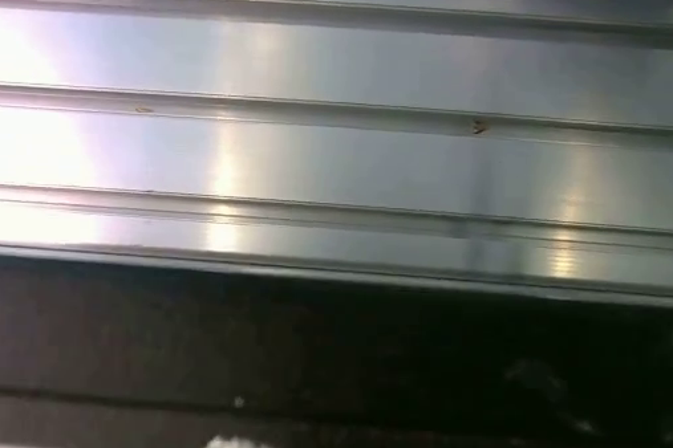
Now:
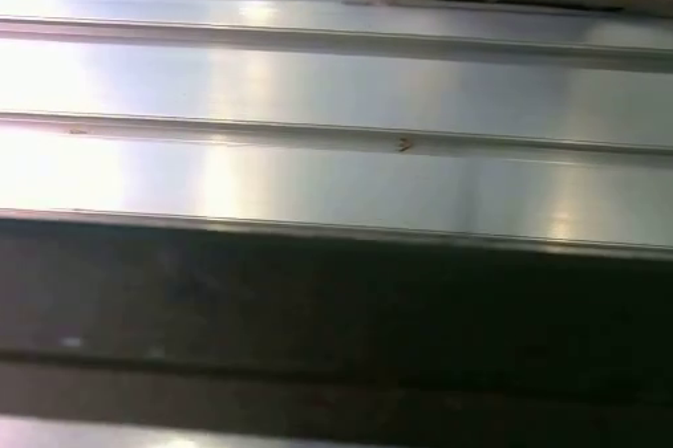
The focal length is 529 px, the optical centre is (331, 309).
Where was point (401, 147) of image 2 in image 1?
[475, 130]
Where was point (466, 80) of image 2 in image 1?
[541, 61]
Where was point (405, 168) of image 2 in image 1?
[478, 152]
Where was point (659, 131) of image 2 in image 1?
out of view
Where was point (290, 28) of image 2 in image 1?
[361, 4]
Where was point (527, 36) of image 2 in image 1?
[605, 15]
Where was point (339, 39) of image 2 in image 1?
[411, 16]
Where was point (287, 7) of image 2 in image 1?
out of view
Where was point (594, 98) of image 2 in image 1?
[671, 81]
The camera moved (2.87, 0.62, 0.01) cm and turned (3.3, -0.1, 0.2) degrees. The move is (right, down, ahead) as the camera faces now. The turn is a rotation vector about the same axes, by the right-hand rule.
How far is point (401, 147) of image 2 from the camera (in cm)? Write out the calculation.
Same point in image 1: (475, 130)
Lens distortion: small
With the camera's turn undone = (475, 130) rotated by (-3.3, 0.1, -0.2) degrees = (473, 163)
Disparity in x = 473 - 401 = 72 px
Pixels from centre = 473 - 331 = 142 px
Depth = (focal length * move right - pixels from centre * move ahead) / disparity = (529 * 2.87 - 142 * 0.01) / 72 = (1518.23 - 1.42) / 72 = 1516.81 / 72 = 21.1 cm
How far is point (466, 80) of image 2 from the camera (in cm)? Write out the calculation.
Same point in image 1: (541, 61)
Lens distortion: small
With the camera's turn undone = (541, 61) rotated by (-3.3, 0.1, -0.2) degrees = (536, 96)
Disparity in x = 536 - 466 = 70 px
Pixels from centre = 536 - 331 = 205 px
Depth = (focal length * move right - pixels from centre * move ahead) / disparity = (529 * 2.87 - 205 * 0.01) / 70 = (1518.23 - 2.05) / 70 = 1516.18 / 70 = 21.7 cm
